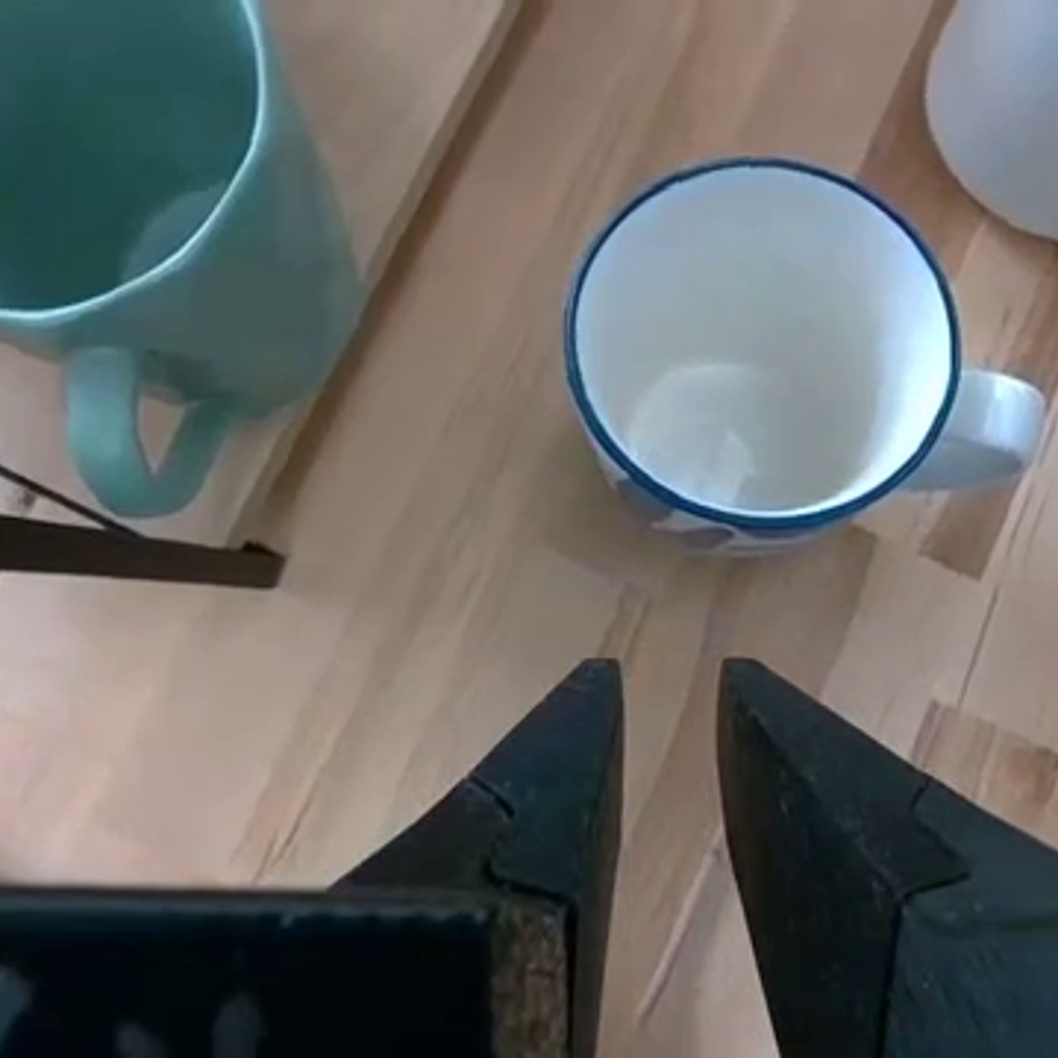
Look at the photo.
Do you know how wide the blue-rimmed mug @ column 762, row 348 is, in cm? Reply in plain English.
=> The span of the blue-rimmed mug @ column 762, row 348 from edge to edge is 8.4 centimetres.
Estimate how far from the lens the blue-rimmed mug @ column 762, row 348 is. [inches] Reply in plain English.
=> The blue-rimmed mug @ column 762, row 348 sits 11.4 inches from the camera.
